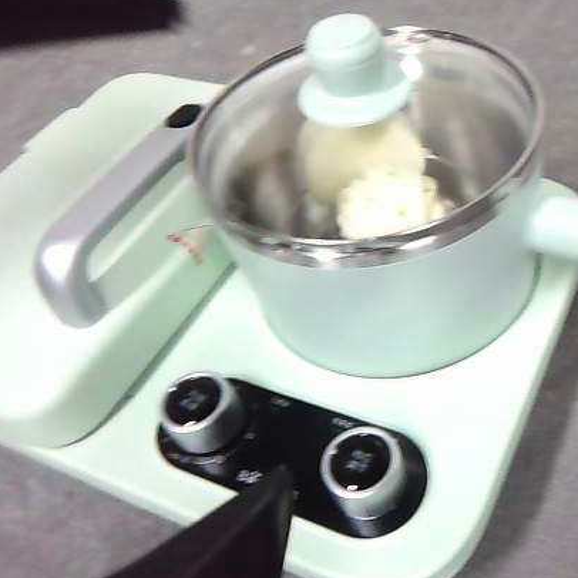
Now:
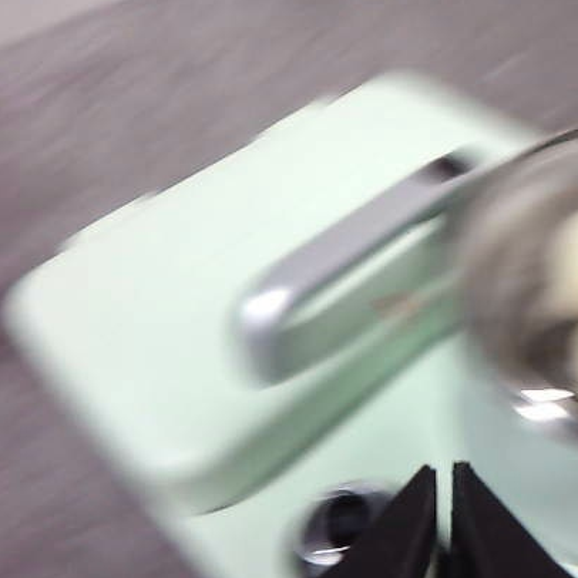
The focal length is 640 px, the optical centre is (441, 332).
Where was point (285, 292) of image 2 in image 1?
[75, 241]
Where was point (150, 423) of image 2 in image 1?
out of view
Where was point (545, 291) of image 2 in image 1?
[307, 194]
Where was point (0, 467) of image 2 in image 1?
out of view
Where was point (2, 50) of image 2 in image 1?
out of view
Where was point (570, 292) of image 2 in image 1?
[323, 187]
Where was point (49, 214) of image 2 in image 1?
out of view
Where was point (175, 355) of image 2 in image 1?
[2, 329]
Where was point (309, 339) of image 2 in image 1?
[116, 282]
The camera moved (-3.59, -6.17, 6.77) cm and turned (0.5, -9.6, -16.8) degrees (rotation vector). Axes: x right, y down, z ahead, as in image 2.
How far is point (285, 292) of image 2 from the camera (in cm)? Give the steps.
In image 1: (75, 241)
Lens distortion: small
Corrected for the turn = (75, 241) rotated by (-0.5, 9.6, 16.8) degrees = (242, 173)
Shift in y = 173 − 292 = -119 px
Pixels from centre = 173 − 332 = -159 px
Depth = (focal length × move down − pixels from centre × move ahead) ÷ shift = (640 × (-6.17) − (-159) × 6.77) ÷ (-119) = (-3948.8 − (-1076.43)) ÷ (-119) = -2872.37 ÷ (-119) = 24.1 cm
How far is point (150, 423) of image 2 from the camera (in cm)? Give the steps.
In image 1: out of view, so can't triangulate
Depth by eye ≈ 25.6 cm
